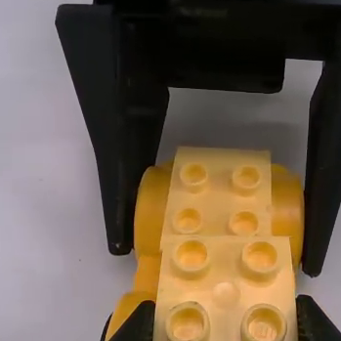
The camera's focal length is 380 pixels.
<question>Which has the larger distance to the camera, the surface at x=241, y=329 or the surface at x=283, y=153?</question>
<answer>The surface at x=283, y=153</answer>
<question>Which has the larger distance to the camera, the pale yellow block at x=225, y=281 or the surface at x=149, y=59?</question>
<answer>The surface at x=149, y=59</answer>
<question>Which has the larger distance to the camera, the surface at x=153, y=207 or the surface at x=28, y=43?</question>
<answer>The surface at x=28, y=43</answer>
